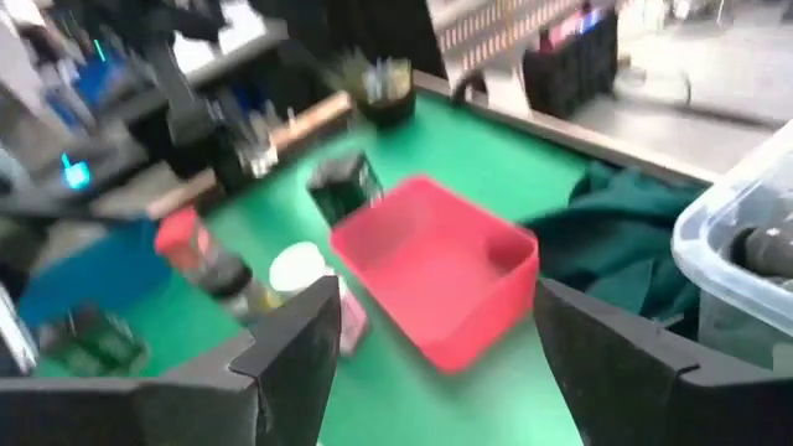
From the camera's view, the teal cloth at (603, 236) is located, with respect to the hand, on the right.
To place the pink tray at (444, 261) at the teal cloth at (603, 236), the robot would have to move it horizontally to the right in the image.
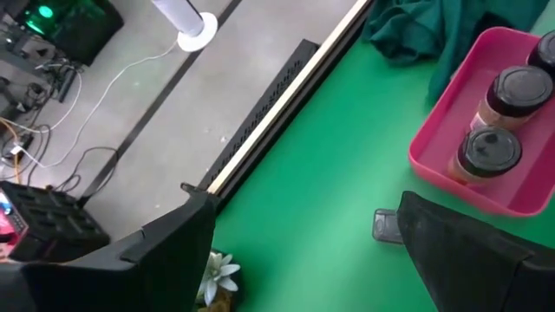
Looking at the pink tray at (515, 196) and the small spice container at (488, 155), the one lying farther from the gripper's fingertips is the pink tray.
